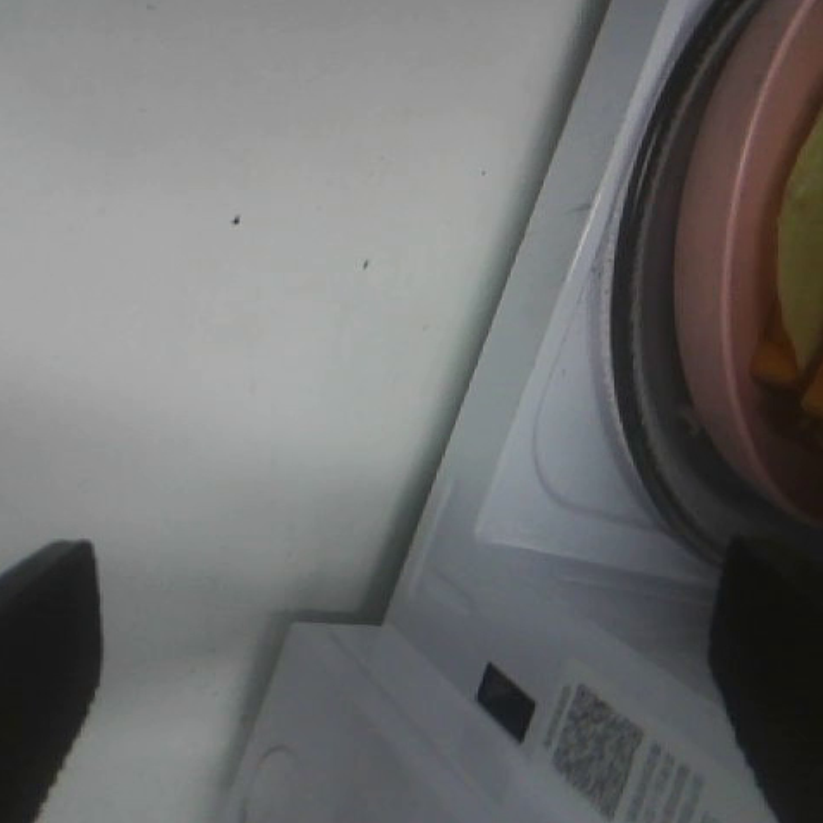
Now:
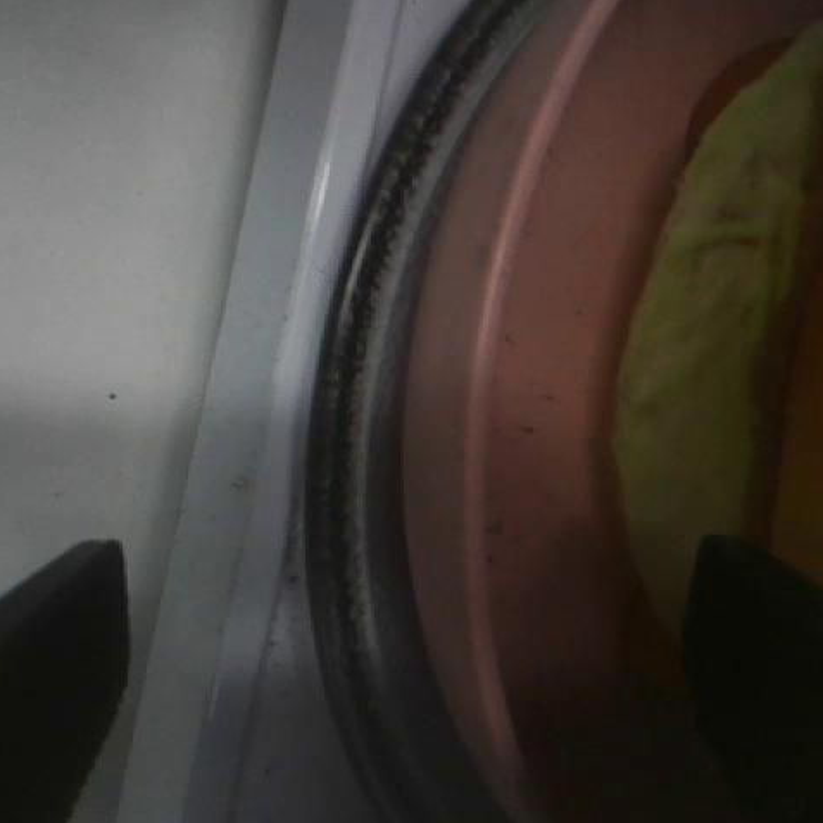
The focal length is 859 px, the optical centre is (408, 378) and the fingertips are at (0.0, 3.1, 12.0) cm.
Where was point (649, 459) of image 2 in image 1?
[795, 233]
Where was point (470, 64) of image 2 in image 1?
out of view
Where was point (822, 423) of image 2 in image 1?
out of view
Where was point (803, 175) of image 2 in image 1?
out of view
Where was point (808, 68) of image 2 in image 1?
out of view
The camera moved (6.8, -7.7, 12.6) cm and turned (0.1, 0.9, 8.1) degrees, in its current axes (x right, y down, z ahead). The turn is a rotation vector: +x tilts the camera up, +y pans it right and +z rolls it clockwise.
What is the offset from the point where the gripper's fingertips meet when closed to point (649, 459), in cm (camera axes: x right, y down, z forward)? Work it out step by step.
Match in image 1: (795, 233)
Lens distortion: small
Without the rotation = (795, 233) rotated by (-0.1, -0.9, -8.1) degrees = (755, 184)
Shift in y = 184 − 459 = -275 px
Pixels from centre = 184 − 378 = -194 px
Depth = (focal length × move down − pixels from centre × move ahead) ÷ shift = (859 × (-7.7) − (-194) × 12.6) ÷ (-275) = (-6614.3 − (-2444.4)) ÷ (-275) = -4169.9 ÷ (-275) = 15.2 cm
Right of the camera = (x − centre x) × depth ÷ focal length = (649 − 408) × 15.2 ÷ 859 = 4.3 cm
Down from the camera = (y − centre y) × depth ÷ focal length = (459 − 378) × 15.2 ÷ 859 = 1.4 cm
Offset = (right, down, depth) − fingertips = (4.3, 1.4, 15.2) − (0.0, 3.1, 12.0) = (4.3, -1.7, 3.2) cm
Is that point where the fingertips would close? no
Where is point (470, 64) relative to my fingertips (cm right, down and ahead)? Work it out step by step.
Match in image 1: out of view, so can't triangulate
Depth ≈ 14.0 cm
Right of the camera = (x − centre x) × depth ÷ focal length = (470 − 408) × 14.0 ÷ 859 = 1.0 cm
Down from the camera = (y − centre y) × depth ÷ focal length = (64 − 378) × 14.0 ÷ 859 = -5.1 cm
Offset = (right, down, depth) − fingertips = (1.0, -5.1, 14.0) − (0.0, 3.1, 12.0) = (1.0, -8.2, 2.0) cm
Is that point where the fingertips would close? no
